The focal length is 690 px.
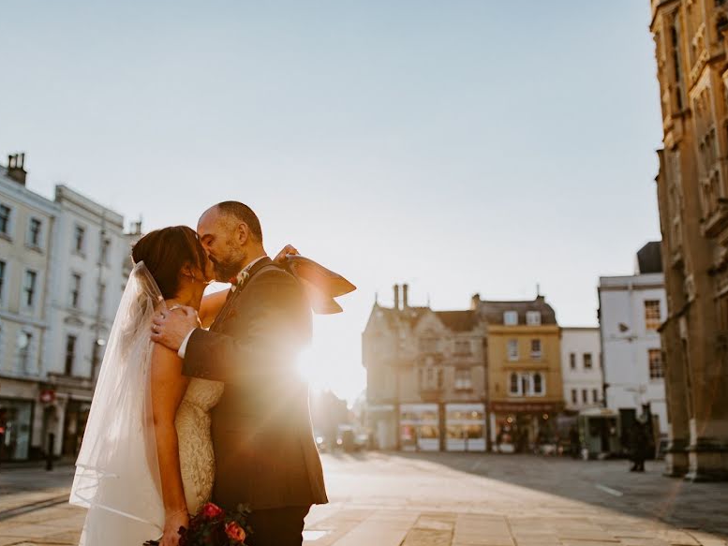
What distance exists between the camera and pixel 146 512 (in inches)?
88.5

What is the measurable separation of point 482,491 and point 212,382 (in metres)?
14.6

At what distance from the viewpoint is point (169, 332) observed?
89.7 inches

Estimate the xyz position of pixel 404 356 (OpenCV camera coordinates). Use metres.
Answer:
(3.58, 7.44, 61.69)

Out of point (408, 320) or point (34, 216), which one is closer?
point (34, 216)

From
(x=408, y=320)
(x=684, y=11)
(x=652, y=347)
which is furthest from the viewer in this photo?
(x=408, y=320)

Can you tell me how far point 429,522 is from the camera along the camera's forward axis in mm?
9483

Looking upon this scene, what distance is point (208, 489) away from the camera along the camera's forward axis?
2.30m

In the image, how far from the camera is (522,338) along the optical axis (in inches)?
2360

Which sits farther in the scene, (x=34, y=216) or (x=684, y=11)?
(x=34, y=216)

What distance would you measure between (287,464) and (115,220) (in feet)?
130

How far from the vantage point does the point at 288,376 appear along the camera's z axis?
2.39m

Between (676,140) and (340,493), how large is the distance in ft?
44.6

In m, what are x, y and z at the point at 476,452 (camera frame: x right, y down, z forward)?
(8.44, 13.52, 52.11)

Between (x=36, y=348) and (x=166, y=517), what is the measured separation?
113ft

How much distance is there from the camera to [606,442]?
135 ft

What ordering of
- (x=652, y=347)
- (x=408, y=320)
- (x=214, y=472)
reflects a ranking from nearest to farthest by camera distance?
(x=214, y=472) → (x=652, y=347) → (x=408, y=320)

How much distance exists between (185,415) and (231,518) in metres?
0.38

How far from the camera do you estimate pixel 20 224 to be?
32.3 meters

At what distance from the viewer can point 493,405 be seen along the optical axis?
5808cm

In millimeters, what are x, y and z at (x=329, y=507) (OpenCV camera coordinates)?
(-573, 3859, 11362)

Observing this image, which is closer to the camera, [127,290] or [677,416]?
[127,290]

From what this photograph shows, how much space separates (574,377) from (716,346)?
4284 cm
